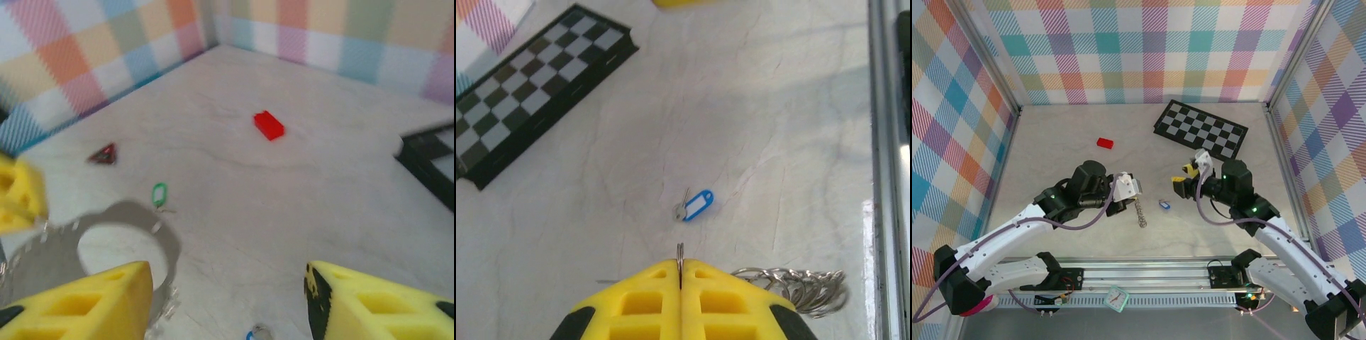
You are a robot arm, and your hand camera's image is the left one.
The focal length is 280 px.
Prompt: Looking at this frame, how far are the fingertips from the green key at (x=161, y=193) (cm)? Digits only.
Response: 38.0

